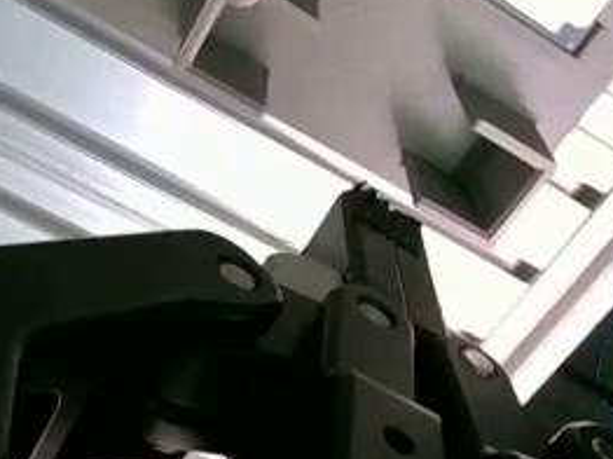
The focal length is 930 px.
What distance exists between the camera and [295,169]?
1.185 feet

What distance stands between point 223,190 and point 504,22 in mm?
121

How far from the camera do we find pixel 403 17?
0.327m

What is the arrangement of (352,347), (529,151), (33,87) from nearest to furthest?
1. (352,347)
2. (529,151)
3. (33,87)

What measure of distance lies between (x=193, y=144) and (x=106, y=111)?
0.034 metres

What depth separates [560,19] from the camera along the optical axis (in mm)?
317

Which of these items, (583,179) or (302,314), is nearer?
(302,314)

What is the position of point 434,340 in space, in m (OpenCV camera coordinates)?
(0.018, 0.016, 0.133)

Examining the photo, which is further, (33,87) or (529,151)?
(33,87)

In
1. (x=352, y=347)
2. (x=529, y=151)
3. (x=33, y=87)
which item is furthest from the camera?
(x=33, y=87)

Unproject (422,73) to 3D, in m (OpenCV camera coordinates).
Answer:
(0.041, -0.055, 0.336)

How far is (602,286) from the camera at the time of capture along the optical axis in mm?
384

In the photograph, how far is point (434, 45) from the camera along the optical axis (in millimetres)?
332

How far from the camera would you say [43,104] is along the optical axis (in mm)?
347

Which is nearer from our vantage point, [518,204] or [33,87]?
[518,204]

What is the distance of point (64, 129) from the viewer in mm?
352

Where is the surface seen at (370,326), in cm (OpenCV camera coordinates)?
(0.8, 1.3, 12.1)

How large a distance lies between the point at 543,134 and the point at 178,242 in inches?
10.05

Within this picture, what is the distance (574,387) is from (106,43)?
1175 millimetres

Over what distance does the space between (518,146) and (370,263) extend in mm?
173

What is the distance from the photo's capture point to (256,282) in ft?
0.394

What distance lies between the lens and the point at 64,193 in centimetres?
36.4

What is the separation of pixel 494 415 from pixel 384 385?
1.9 centimetres
